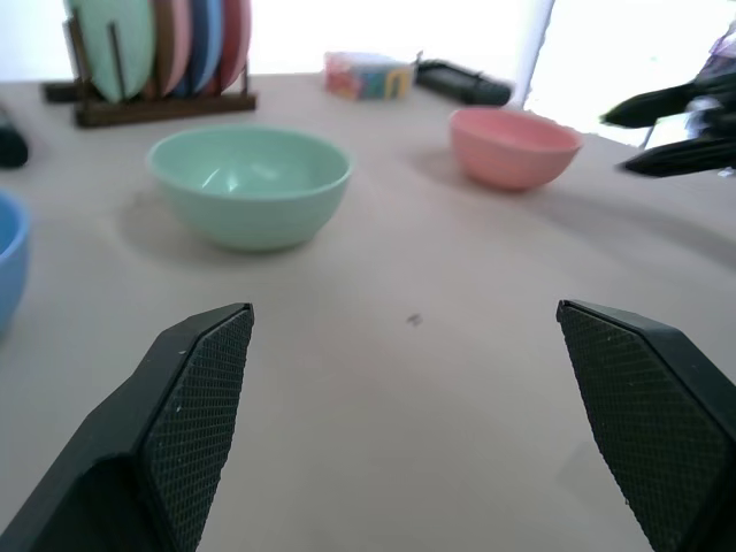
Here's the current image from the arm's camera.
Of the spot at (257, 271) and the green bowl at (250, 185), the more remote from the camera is the green bowl at (250, 185).
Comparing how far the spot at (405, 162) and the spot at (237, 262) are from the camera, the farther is the spot at (405, 162).
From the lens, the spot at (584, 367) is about nine centimetres away.
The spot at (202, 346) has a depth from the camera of seven centimetres.
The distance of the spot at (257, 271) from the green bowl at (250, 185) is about eleven centimetres.
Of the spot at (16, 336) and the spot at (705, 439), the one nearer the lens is the spot at (705, 439).
